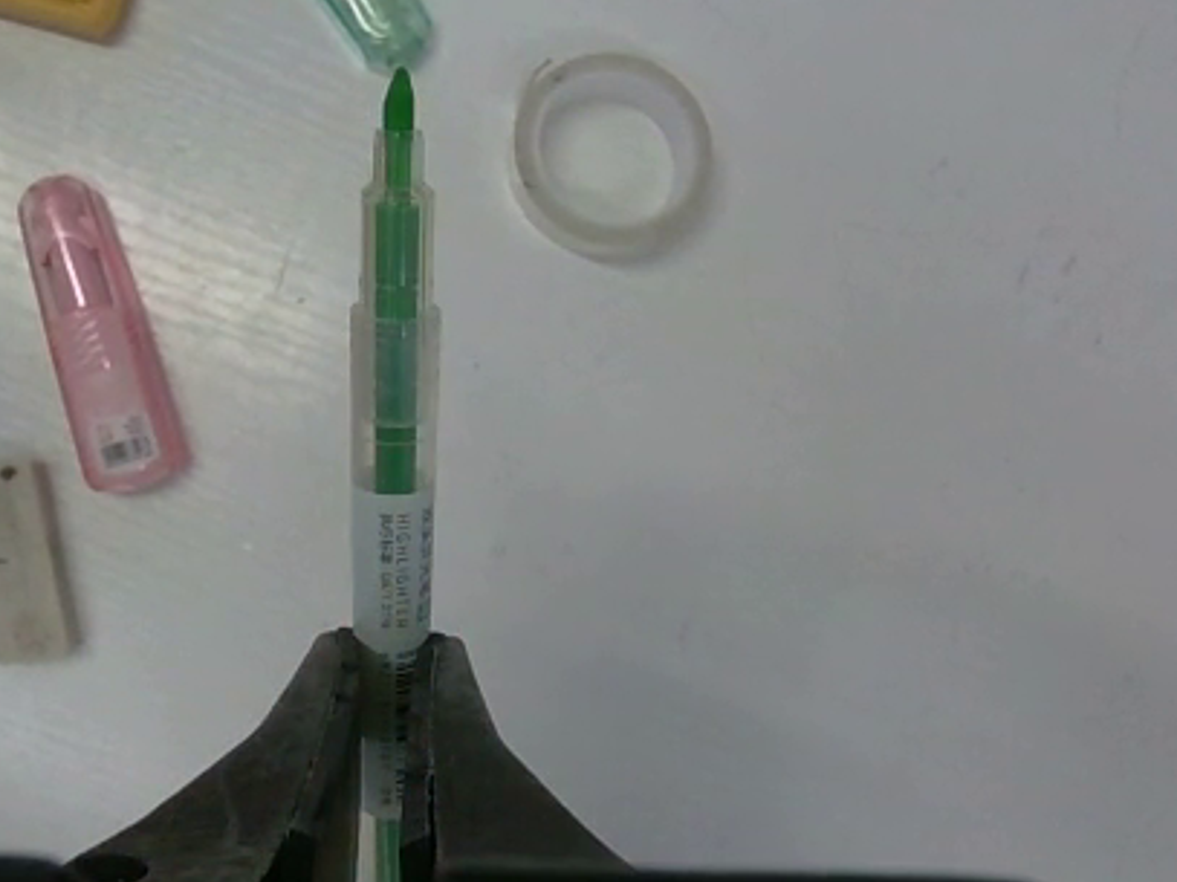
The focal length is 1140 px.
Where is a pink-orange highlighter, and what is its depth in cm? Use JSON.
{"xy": [111, 377], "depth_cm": 29.9}
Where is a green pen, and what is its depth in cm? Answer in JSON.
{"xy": [394, 319], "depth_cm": 12.5}
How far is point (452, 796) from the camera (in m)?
0.091
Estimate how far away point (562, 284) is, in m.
0.313
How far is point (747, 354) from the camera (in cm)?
31.6
